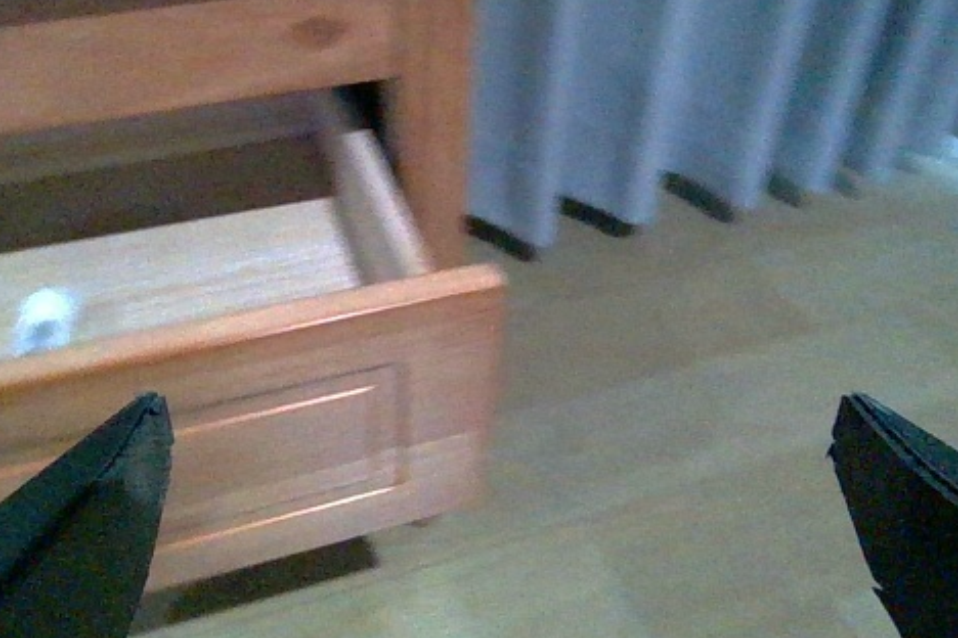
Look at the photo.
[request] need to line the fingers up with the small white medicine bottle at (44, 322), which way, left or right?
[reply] left
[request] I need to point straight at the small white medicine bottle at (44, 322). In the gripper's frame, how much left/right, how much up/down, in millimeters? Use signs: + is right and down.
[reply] (-209, 177)
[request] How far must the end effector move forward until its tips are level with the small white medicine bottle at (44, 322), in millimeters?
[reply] 267
